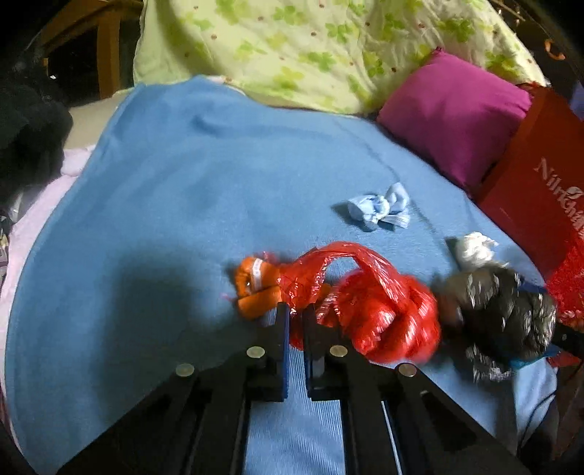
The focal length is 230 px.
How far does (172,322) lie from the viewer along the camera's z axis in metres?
0.140

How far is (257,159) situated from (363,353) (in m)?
0.271

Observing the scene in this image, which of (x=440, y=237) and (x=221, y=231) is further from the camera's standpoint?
(x=440, y=237)

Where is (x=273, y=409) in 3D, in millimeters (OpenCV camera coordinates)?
(-12, 97, 114)

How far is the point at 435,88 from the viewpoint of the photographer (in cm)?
34.3

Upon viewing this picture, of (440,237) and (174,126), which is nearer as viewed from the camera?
(440,237)

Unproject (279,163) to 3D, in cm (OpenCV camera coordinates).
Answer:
(-1.6, -11.6, 28.5)

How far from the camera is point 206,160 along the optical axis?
27.7cm

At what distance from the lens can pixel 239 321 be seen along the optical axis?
150 millimetres

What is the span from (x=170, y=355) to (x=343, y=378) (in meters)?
0.119

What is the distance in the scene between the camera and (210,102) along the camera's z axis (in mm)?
362

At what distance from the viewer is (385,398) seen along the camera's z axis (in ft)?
0.201

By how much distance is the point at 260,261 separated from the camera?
148mm

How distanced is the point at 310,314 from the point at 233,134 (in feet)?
1.126

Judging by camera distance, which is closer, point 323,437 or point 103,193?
point 323,437

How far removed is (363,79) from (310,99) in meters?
0.258

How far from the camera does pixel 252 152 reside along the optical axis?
0.986ft

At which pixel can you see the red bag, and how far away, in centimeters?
(380, 314), 10.3 centimeters
